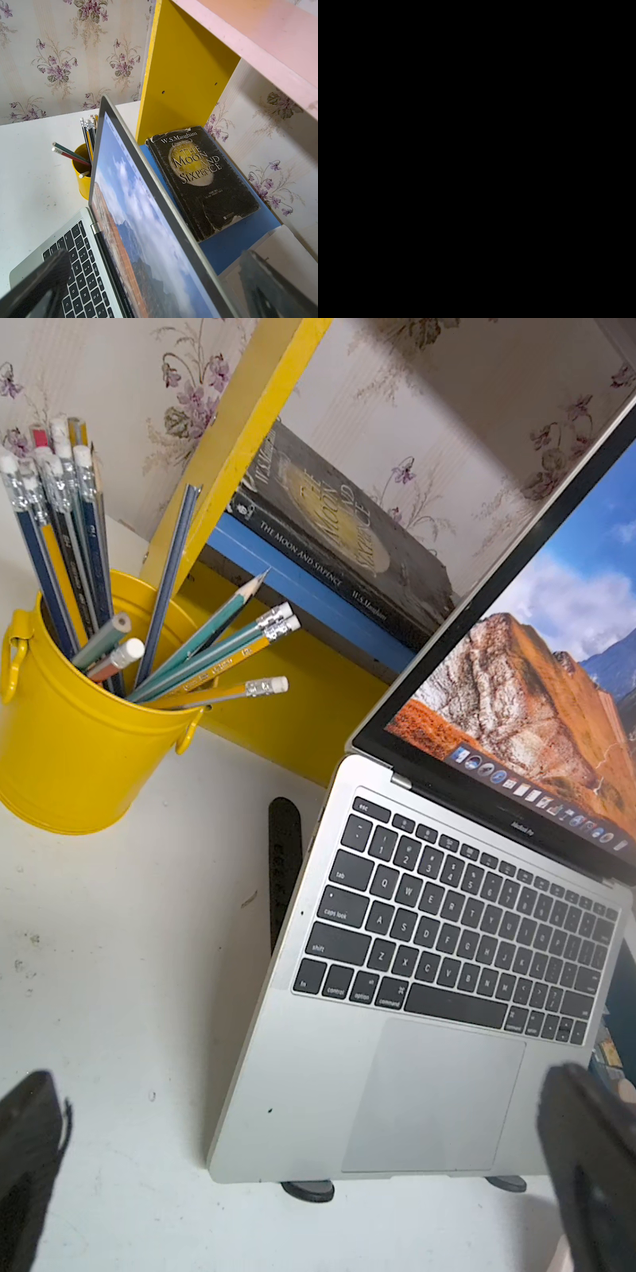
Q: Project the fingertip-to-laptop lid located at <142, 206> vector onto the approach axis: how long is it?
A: about 1.9 inches
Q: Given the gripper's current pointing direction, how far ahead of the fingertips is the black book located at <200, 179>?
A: about 9.5 inches
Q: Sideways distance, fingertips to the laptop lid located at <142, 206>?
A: 0.3 inches to the left
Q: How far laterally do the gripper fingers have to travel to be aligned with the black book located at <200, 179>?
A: 3.9 inches to the right
